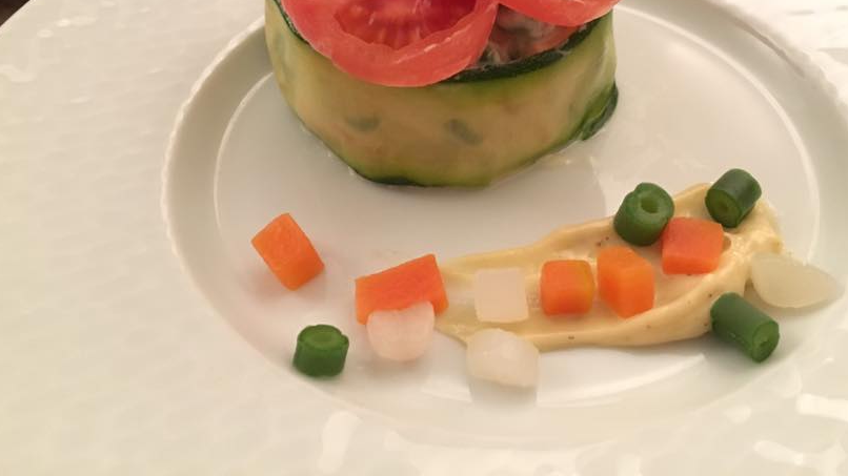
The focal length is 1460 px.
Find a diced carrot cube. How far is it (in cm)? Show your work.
Position in the image: (401, 288)
Edge pixels: (355, 298), (441, 278)
Size in pixels = √((441 - 355)² + (298 - 278)²) = 88 px
Actual size ≈ 1.7 cm
Distance = focal length · actual size / size in pixels = 1460 · 1.7 / 88 = 28.2 cm
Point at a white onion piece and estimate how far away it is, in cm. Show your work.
Position in the image: (791, 282)
Edge pixels: (751, 270), (839, 294)
Size in pixels = √((839 - 751)² + (294 - 270)²) = 91 px
Actual size ≈ 1.7 cm
Distance = focal length · actual size / size in pixels = 1460 · 1.7 / 91 = 27.3 cm
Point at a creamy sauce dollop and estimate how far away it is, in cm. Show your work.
Position in the image: (600, 321)
Edge pixels: (439, 317), (780, 251)
Size in pixels = √((780 - 439)² + (317 - 251)²) = 347 px
Actual size ≈ 6.8 cm
Distance = focal length · actual size / size in pixels = 1460 · 6.8 / 347 = 28.6 cm
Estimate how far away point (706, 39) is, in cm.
34.7
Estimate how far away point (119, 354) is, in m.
0.262
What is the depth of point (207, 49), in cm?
33.7
